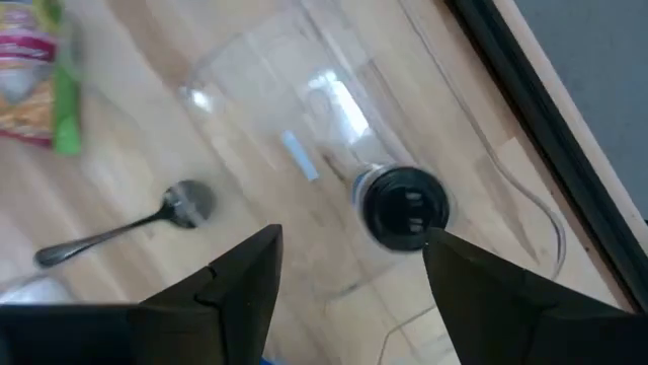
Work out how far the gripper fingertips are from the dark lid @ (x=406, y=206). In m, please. Approximately 0.065 m.
